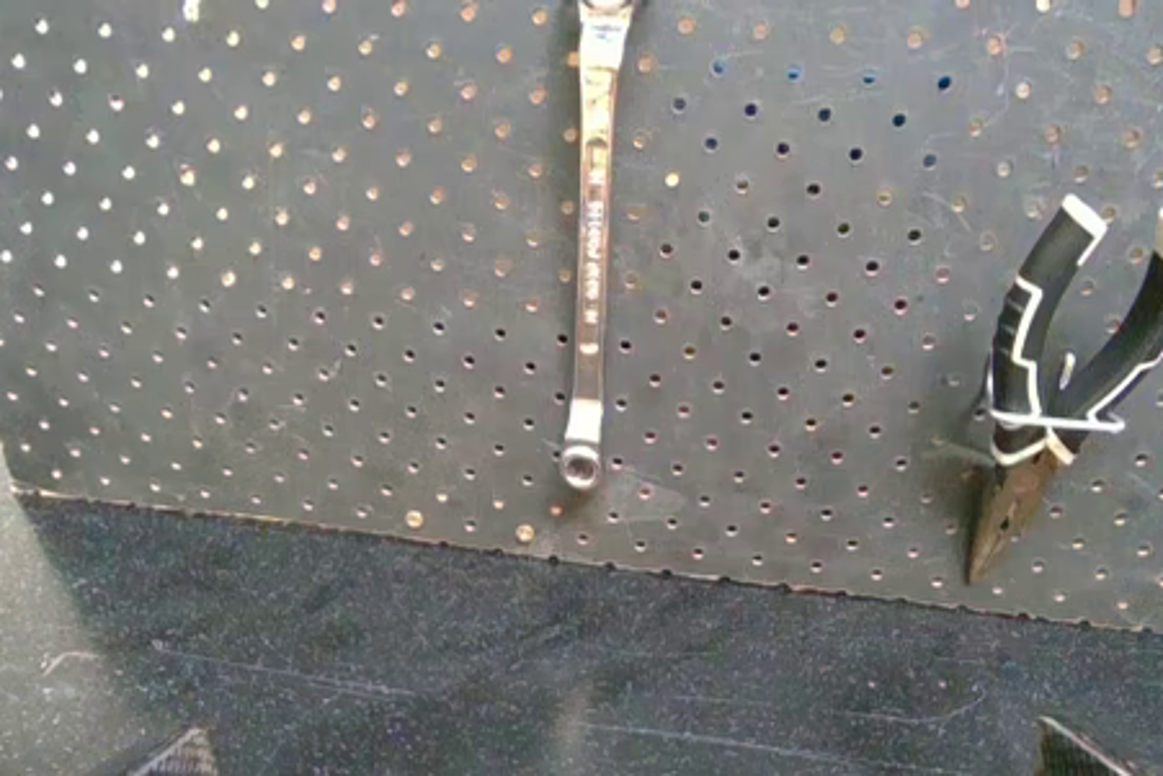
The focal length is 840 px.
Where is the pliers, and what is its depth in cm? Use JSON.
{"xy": [1058, 400], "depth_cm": 29.6}
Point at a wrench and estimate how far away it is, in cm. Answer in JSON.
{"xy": [599, 76], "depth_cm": 28.2}
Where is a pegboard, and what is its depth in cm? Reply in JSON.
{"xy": [261, 179], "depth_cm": 33.2}
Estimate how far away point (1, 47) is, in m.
0.326
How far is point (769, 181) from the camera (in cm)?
30.6
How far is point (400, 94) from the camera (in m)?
0.312
